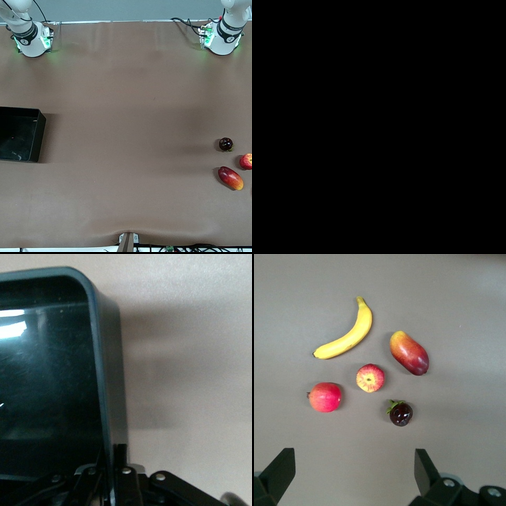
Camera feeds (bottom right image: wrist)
* **range to point (410, 421):** 21.8in
* **Euclidean the apple at (370, 378)–the banana at (347, 337):** 4.6in
* **depth order point (401, 482) vs the banana at (347, 337) - farther:** Point (401, 482)
* **lens-to-point (348, 302) distance:** 20.6in
* **nearer to lens (point (408, 428) / the apple at (370, 378)):** The apple at (370, 378)
* **point (348, 302) distance from point (410, 421):** 13.9in
* **point (434, 478) range from camera:** 4.5in
* **point (416, 418) distance from lens:** 21.8in
